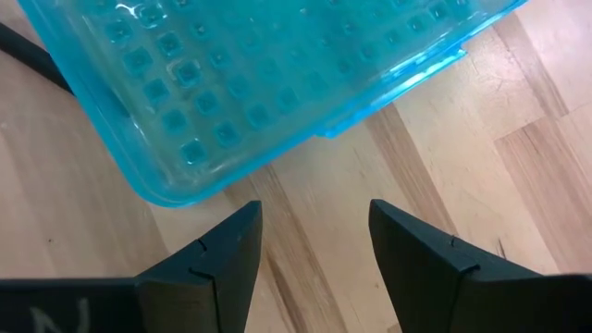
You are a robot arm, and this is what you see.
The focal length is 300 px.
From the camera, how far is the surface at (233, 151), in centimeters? 14.0 centimeters
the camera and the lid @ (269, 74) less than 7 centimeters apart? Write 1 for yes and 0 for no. 0
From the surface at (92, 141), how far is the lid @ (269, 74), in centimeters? 8.7 centimeters
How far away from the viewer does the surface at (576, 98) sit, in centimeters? 17.6 centimeters
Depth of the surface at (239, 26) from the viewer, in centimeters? 14.9 centimeters
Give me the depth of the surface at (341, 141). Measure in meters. 0.152 meters
